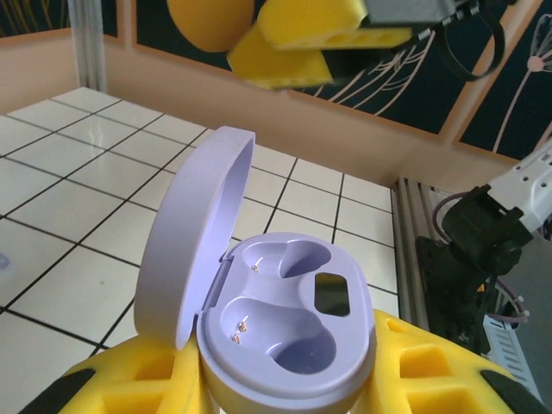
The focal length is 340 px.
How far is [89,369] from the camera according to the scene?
62 mm

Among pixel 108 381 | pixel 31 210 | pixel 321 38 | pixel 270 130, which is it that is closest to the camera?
pixel 108 381

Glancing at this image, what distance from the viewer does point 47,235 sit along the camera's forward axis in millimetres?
402

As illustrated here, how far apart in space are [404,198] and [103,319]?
56.0cm

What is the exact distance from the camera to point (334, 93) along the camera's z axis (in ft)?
2.257

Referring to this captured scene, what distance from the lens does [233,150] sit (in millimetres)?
71

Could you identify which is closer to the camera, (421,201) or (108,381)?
(108,381)

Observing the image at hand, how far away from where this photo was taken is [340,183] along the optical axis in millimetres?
664

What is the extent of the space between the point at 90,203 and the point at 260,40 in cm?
37.6

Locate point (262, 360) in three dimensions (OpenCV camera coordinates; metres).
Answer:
(-0.002, 0.029, 0.065)

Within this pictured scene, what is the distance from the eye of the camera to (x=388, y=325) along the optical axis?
0.079 metres

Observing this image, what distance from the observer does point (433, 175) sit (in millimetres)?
733

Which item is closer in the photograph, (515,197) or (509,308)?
(515,197)

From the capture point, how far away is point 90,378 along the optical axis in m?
0.060

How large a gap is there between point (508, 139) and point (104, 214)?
0.726 metres

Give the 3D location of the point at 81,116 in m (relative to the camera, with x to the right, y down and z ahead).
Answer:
(-0.364, -0.174, 0.638)

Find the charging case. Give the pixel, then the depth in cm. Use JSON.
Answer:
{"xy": [289, 332], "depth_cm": 7.8}

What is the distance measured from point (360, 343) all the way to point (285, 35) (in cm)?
11.5
